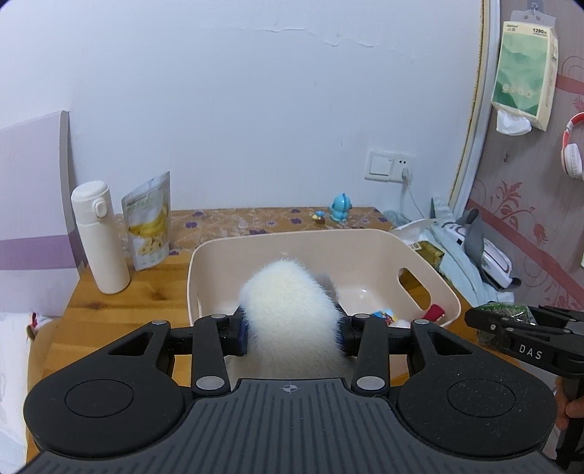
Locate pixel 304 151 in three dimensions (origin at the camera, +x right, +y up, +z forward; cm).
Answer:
(3.6, 22.2, 66.5)

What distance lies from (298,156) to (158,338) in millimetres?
641

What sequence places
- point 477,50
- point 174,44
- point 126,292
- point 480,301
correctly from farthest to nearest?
point 477,50, point 480,301, point 174,44, point 126,292

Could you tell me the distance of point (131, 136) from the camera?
52.7cm

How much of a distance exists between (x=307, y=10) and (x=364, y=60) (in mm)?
195

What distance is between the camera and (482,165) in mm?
740

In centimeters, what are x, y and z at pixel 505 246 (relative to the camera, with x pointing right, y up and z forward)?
(68.7, -2.2, 67.3)

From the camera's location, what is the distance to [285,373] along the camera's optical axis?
9.7 centimetres

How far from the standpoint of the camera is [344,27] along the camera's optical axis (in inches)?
20.00

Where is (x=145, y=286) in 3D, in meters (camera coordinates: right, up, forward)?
(-0.247, -0.080, 0.414)

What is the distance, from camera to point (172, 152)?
57.7 cm

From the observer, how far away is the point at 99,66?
1.338 ft

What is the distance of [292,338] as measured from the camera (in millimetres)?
104

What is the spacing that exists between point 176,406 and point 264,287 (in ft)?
0.24

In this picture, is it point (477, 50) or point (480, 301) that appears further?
point (477, 50)

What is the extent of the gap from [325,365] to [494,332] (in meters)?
0.18

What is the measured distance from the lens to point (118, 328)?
1.078 feet

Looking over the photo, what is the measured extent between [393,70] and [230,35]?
42.8cm

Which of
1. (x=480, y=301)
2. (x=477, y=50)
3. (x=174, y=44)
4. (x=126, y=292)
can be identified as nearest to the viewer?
(x=126, y=292)

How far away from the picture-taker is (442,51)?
578 mm

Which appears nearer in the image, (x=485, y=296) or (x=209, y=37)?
(x=209, y=37)

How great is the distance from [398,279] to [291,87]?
0.48m

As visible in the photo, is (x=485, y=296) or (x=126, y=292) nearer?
(x=126, y=292)
